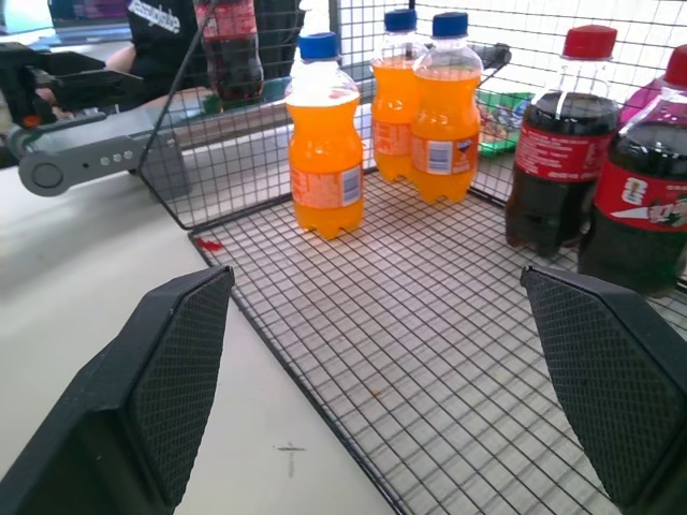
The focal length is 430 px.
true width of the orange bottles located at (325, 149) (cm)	5.4
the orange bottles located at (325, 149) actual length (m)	0.161
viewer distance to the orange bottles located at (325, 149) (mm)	328
